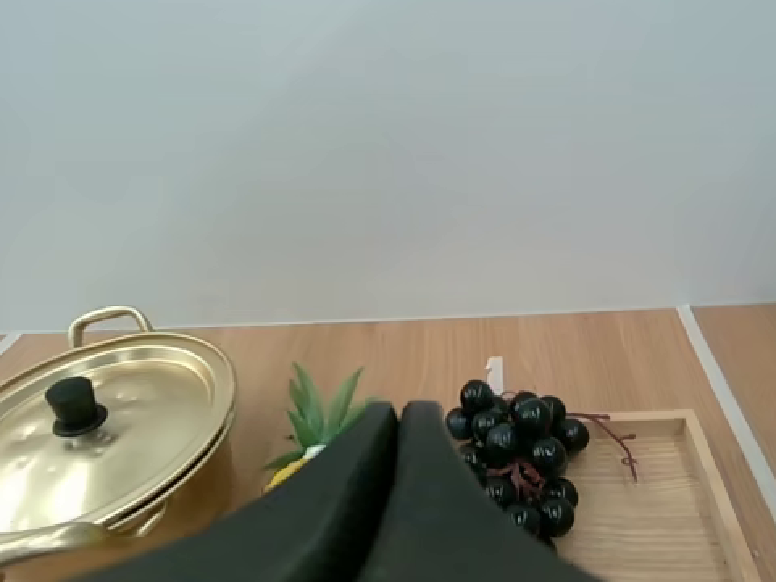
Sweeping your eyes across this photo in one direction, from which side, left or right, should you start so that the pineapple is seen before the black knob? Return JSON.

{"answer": "right"}

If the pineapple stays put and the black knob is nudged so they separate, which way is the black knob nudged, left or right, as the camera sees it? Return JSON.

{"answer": "left"}

